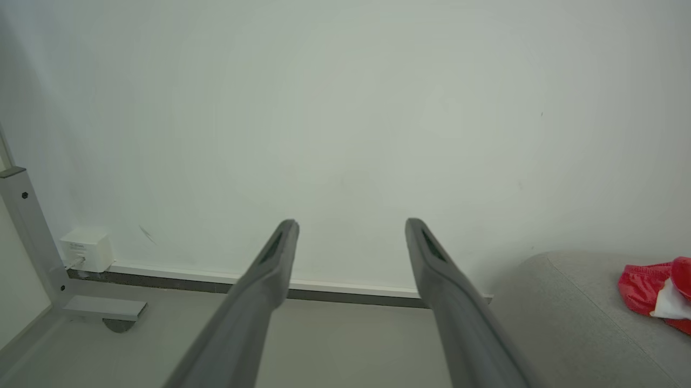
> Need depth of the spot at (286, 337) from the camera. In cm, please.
66.3 cm
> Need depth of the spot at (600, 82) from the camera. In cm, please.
53.9 cm
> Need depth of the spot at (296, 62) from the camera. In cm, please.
50.3 cm
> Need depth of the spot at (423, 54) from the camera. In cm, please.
50.6 cm
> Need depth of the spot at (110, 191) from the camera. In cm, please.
59.6 cm
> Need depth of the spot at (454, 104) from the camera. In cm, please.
55.0 cm
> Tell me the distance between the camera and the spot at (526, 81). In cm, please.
53.5 cm
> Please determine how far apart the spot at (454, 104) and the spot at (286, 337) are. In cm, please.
67.6 cm
